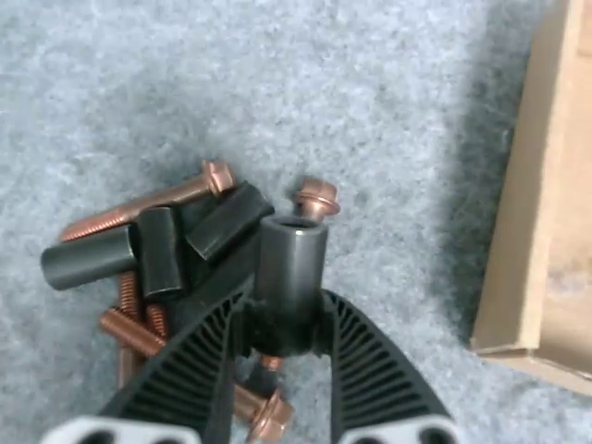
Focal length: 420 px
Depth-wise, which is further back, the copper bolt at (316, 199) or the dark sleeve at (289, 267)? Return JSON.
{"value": "copper bolt"}
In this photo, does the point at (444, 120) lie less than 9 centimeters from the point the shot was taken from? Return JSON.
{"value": false}
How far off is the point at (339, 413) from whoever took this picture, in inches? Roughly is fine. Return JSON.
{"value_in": 3}
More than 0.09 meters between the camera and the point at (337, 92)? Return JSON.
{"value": true}
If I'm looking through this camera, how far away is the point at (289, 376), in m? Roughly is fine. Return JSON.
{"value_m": 0.15}
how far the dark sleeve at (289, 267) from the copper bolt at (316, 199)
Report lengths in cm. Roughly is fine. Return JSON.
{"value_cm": 6}
